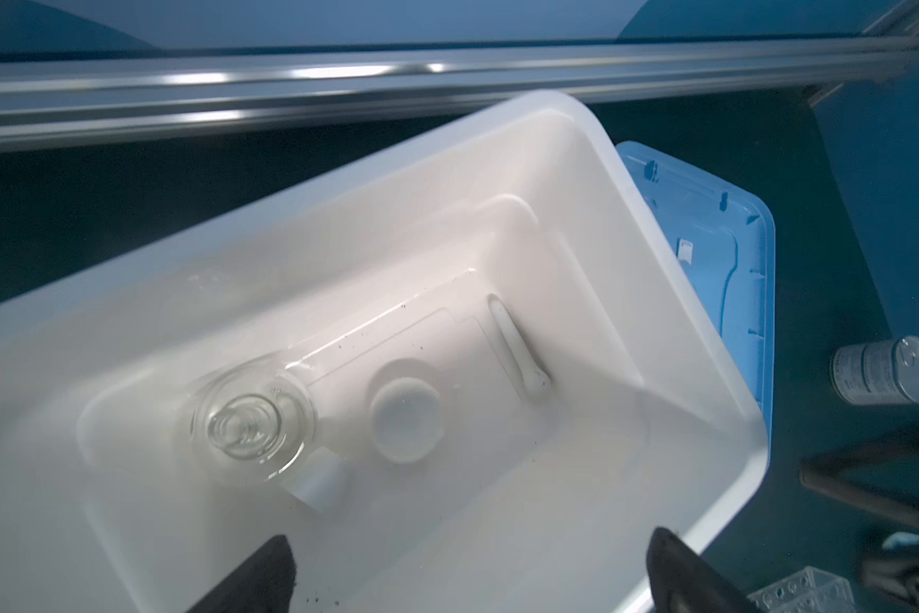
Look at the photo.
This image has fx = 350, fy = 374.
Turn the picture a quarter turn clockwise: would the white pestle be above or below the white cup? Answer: below
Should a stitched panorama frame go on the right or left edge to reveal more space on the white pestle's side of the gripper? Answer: right
